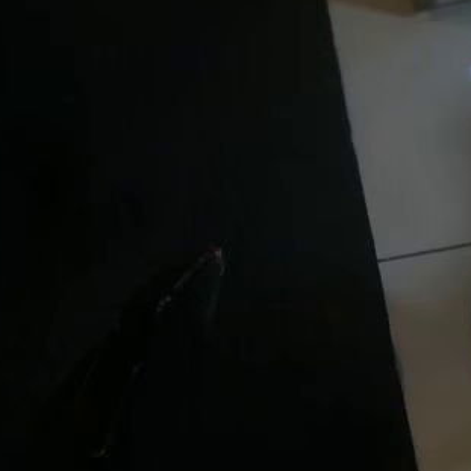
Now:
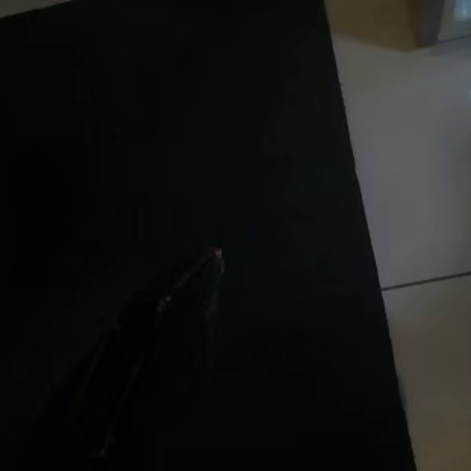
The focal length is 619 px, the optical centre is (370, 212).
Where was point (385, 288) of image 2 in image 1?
[382, 260]
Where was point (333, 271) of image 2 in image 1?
[329, 243]
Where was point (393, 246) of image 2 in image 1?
[389, 217]
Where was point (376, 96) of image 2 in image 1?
[373, 63]
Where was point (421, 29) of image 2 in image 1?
out of view
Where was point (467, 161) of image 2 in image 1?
[466, 130]
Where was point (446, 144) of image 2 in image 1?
[444, 113]
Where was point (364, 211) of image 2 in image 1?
[360, 181]
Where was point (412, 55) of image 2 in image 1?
[410, 20]
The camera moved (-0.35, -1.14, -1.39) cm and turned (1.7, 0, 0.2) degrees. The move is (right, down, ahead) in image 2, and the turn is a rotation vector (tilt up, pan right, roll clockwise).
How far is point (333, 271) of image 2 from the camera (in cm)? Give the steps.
Match in image 1: (329, 243)
Lens distortion: small
With the camera's turn undone = (329, 243) rotated by (-1.7, 0, -0.2) degrees = (329, 262)
Disparity in y = 262 - 271 = -9 px, too small to triangulate
Estimated depth ≈ 63.8 cm
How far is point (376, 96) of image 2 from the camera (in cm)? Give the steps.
Match in image 1: (373, 63)
Lens distortion: small
With the camera's turn undone = (373, 63) rotated by (-1.7, 0, -0.2) degrees = (372, 82)
Disparity in y = 82 - 96 = -14 px
Pixels from centre = 82 - 212 = -130 px
Depth = (focal length · move down - pixels from centre · move ahead) / disparity = (619 · (-1.14) - (-130) · (-1.39)) / (-14) = (-705.66 - 180.7) / (-14) = -886.36 / (-14) = 63.3 cm
